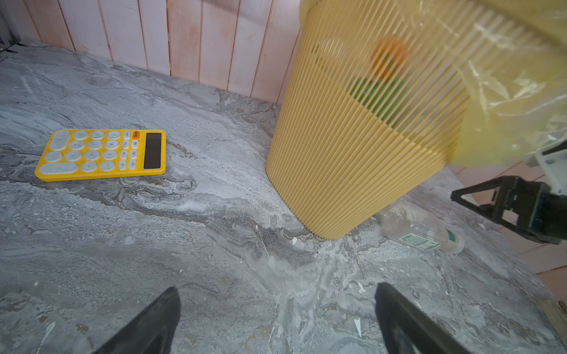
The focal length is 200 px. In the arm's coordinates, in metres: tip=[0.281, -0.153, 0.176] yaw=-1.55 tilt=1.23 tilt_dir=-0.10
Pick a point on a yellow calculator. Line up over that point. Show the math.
Yellow calculator: at (85, 154)
Going straight down, the gripper lands at: (229, 339)
Offset right in the picture ≈ -0.222 m
Offset up in the picture ≈ 0.180 m
Picture right, in the arm's axes = (cos(yaw), sin(yaw)) = (cos(-1.55), sin(-1.55)) = (0.021, -1.000)
Picture up, in the arm's axes = (-sin(yaw), cos(yaw)) = (1.000, 0.021)
Move = offset right · picture right + offset up · picture up = -0.222 · (0.021, -1.000) + 0.180 · (1.000, 0.021) = (0.175, 0.226) m
New position = tip + move = (0.281, -0.153) + (0.175, 0.226) = (0.456, 0.073) m
Distance to move = √(0.175² + 0.226²) = 0.286 m
Lined up already (within 0.02 m)? 0.286 ≥ 0.02, so no
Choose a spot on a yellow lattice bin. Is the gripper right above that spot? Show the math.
Yellow lattice bin: at (375, 107)
Going straight down, the gripper lands at: (229, 339)
Offset right in the picture ≈ 0.078 m
Offset up in the picture ≈ 0.137 m
Picture right, in the arm's axes = (cos(yaw), sin(yaw)) = (cos(-1.55), sin(-1.55)) = (0.021, -1.000)
Picture up, in the arm's axes = (-sin(yaw), cos(yaw)) = (1.000, 0.021)
Move = offset right · picture right + offset up · picture up = 0.078 · (0.021, -1.000) + 0.137 · (1.000, 0.021) = (0.139, -0.075) m
New position = tip + move = (0.281, -0.153) + (0.139, -0.075) = (0.420, -0.228) m
Distance to move = √(0.139² + (-0.075)²) = 0.158 m
Lined up (within 0.02 m)? 0.158 ≥ 0.02, so no
